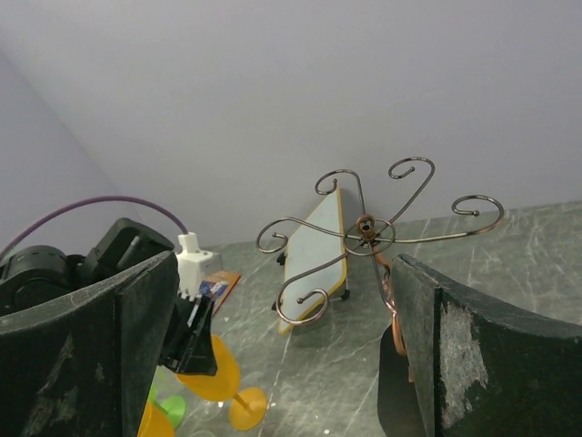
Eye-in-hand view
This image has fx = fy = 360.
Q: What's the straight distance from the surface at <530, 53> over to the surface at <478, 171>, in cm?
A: 23.3 cm
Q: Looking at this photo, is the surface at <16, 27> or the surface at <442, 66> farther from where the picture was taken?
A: the surface at <16, 27>
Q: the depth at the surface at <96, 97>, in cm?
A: 83.3 cm
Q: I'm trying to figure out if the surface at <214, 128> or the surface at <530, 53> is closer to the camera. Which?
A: the surface at <530, 53>
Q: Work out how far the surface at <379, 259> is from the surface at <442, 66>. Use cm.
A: 40.0 cm
